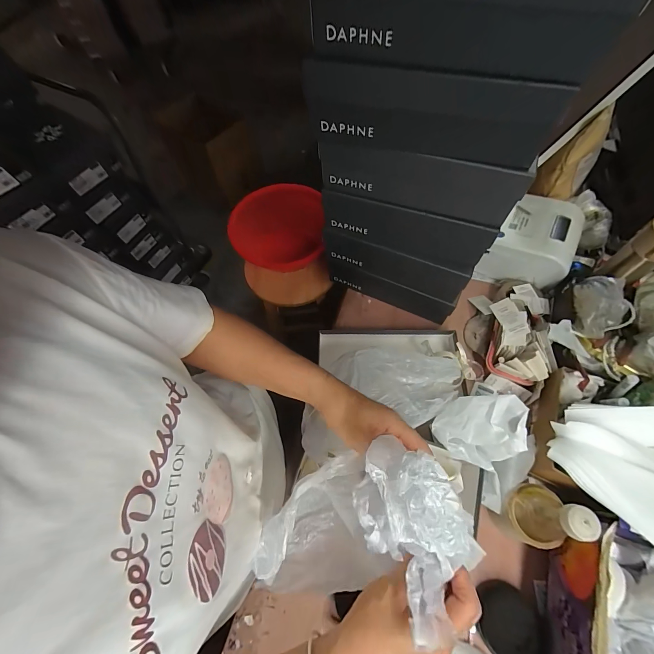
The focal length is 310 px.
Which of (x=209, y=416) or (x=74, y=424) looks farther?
(x=209, y=416)

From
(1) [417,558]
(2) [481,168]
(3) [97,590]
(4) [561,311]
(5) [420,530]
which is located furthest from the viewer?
(4) [561,311]

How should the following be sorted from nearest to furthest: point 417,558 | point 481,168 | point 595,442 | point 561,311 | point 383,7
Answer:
1. point 417,558
2. point 383,7
3. point 481,168
4. point 595,442
5. point 561,311

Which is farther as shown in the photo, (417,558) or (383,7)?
(383,7)

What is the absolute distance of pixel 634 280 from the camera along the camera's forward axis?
2.009ft

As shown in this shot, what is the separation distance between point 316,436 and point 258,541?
201mm

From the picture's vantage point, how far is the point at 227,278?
1.425m

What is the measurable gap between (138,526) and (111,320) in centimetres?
15.0

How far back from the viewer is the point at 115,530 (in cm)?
19.5

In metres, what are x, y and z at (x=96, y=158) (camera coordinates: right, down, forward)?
(-0.631, -0.459, 0.844)

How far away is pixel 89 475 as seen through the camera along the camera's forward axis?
0.626 feet

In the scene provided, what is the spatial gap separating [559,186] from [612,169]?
0.155 meters

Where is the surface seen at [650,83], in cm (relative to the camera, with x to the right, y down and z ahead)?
(72.4, -54.4, 69.0)

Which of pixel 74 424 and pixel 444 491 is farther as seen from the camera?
pixel 444 491

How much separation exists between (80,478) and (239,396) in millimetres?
294

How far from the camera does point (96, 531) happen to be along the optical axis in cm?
18.5

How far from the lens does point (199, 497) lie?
10.28 inches

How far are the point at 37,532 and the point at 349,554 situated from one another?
0.286m

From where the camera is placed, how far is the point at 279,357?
1.210ft

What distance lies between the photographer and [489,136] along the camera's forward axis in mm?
375

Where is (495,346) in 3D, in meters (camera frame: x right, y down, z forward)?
(0.348, 0.040, 0.639)

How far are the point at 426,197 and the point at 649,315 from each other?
1.664ft

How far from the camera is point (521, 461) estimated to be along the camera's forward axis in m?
0.508
